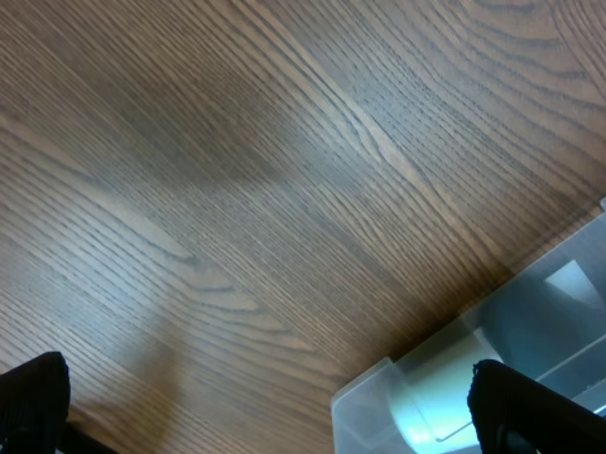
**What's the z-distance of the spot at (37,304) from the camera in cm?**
Approx. 30.7 centimetres.

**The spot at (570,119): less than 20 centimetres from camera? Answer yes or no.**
No.

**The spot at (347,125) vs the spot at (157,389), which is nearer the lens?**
The spot at (347,125).

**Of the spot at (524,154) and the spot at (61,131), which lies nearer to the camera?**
The spot at (61,131).

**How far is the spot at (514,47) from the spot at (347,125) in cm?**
Approx. 12.0 centimetres.

